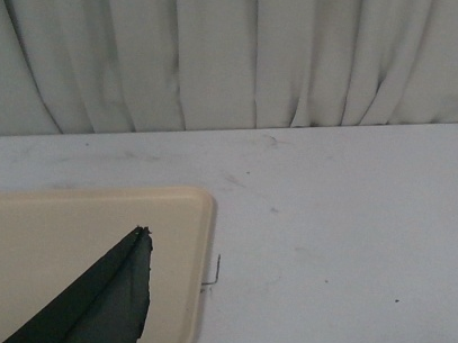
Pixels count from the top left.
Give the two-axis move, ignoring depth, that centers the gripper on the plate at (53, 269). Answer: 8.9 inches left / 10.3 inches down.
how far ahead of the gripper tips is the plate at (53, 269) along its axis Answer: 8.9 inches.
